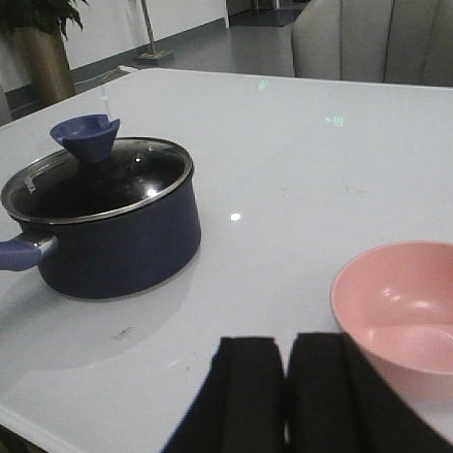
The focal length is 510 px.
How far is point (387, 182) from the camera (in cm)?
62.2
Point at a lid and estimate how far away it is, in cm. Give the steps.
Location: (62, 188)
Endpoints: (1, 200), (191, 162)
Size in pixels = √((191 − 1)² + (200 − 162)²) = 194 px
Actual size ≈ 16.4 cm
Distance from the camera = focal length × actual size ÷ size in pixels = 510 × 16.4 ÷ 194 = 43.1 cm
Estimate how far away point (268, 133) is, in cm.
78.7
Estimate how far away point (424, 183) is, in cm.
61.4
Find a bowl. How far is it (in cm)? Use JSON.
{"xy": [443, 319], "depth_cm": 38.8}
